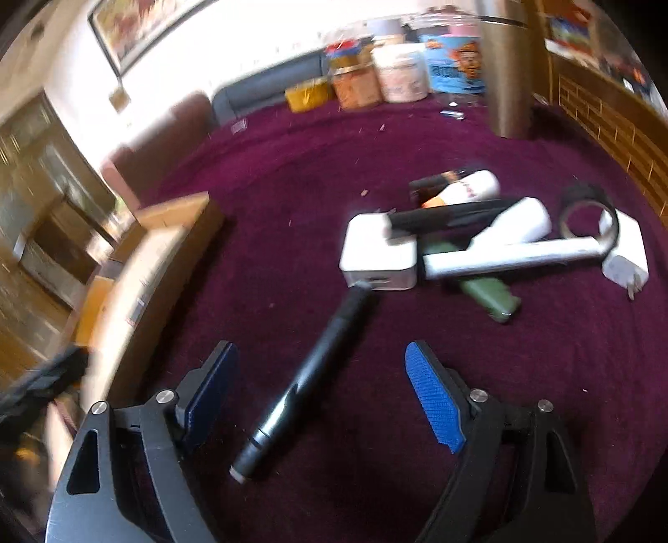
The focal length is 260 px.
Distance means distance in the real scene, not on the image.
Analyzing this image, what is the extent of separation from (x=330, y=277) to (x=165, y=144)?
1.59 m

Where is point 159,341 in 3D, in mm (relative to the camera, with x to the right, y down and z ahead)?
(-150, 63, 199)

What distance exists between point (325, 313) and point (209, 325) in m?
0.10

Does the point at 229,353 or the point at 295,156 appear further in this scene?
the point at 295,156

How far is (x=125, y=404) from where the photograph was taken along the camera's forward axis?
0.499ft

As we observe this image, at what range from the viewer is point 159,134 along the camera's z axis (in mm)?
1139

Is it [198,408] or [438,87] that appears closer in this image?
[198,408]

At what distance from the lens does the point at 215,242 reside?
0.27 m

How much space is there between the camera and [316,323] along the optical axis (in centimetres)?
16.7

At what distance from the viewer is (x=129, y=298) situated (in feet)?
0.88

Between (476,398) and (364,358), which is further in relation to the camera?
(364,358)

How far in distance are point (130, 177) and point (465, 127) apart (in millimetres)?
1477

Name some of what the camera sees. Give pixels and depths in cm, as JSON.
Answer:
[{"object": "black pen", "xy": [309, 376], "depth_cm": 13.5}]

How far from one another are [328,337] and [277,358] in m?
0.04

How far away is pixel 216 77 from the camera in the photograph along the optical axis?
133.7 cm

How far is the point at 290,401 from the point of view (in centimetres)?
12.8

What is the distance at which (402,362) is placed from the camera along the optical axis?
0.436ft

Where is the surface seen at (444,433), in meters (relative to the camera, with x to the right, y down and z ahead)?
(0.041, 0.053, 0.066)
